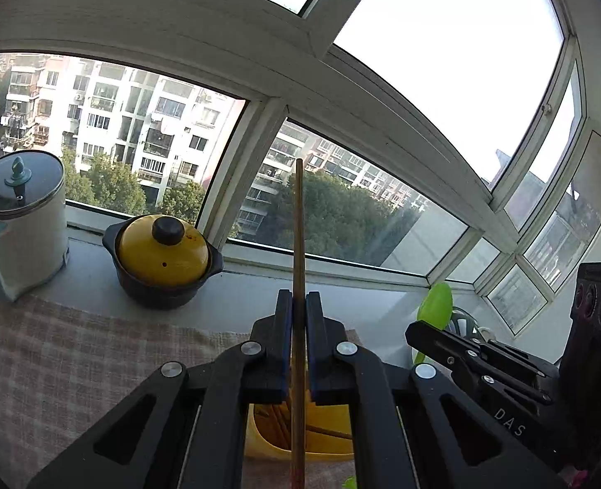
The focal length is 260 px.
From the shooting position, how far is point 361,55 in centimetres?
36.0

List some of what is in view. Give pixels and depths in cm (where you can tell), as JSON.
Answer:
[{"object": "yellow bin", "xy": [329, 443], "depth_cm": 23.4}, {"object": "wooden chopstick", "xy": [299, 229]}]

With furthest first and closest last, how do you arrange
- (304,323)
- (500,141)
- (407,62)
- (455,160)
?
(500,141)
(455,160)
(407,62)
(304,323)

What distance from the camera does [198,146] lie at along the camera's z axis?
38.6 cm

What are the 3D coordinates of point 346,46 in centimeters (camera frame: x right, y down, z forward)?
(8.2, -34.4, 34.2)

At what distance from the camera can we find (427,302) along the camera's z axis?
15.8 centimetres

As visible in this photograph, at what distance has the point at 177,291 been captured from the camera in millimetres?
323

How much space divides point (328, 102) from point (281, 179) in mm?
188

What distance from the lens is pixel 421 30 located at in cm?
33.4

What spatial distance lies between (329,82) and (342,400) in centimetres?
37.7

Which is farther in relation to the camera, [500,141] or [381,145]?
[500,141]

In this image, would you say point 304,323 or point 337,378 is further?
point 304,323

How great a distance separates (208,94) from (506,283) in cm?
187.7

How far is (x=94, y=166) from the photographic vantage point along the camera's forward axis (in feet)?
1.085

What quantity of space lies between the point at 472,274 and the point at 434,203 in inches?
35.47

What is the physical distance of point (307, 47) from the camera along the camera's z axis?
0.915ft

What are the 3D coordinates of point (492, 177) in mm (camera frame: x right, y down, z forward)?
(720, -242, 732)

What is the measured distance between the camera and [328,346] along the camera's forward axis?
8.3 centimetres
